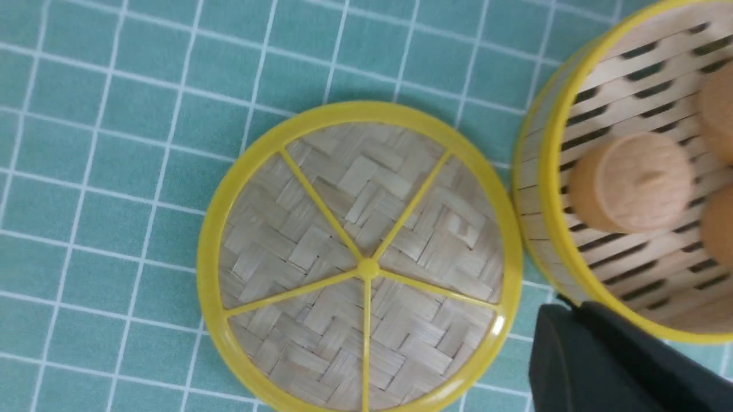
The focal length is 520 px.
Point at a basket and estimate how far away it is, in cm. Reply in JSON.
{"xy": [359, 241], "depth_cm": 33.8}
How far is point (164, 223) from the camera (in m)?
0.362
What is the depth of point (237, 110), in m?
0.366
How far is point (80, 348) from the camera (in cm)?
35.4
